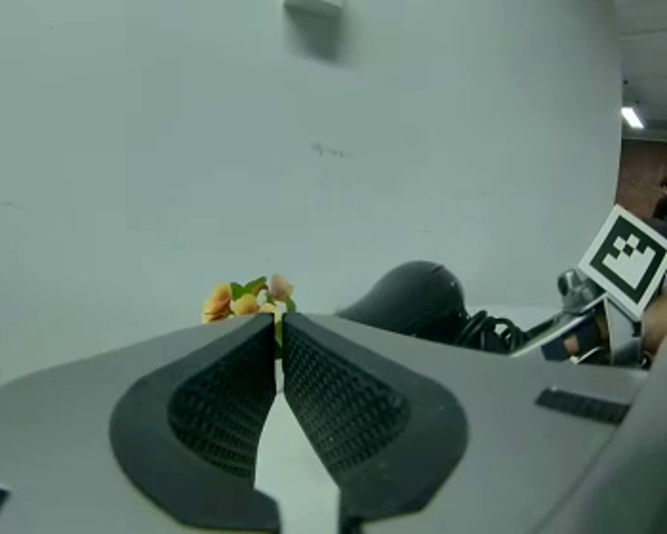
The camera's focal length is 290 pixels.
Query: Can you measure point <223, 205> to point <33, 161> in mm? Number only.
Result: 290
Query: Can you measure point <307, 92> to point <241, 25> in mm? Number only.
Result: 145
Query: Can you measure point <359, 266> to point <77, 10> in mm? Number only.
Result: 627
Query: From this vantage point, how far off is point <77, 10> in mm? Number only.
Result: 182
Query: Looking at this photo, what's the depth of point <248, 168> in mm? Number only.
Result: 393
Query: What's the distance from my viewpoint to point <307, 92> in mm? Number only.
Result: 383
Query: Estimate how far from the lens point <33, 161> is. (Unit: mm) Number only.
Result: 245
